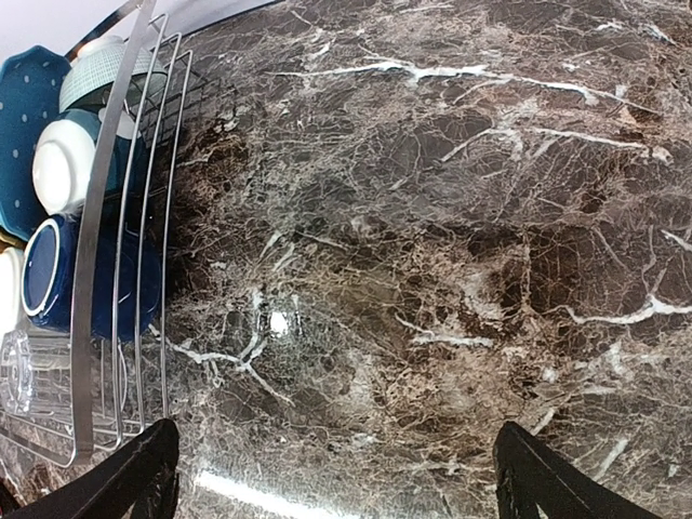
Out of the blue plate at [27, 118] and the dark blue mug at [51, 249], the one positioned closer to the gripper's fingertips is the dark blue mug.
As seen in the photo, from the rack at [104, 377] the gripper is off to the right.
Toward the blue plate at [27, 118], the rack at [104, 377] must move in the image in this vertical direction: up.
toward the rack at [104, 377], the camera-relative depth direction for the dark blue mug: farther
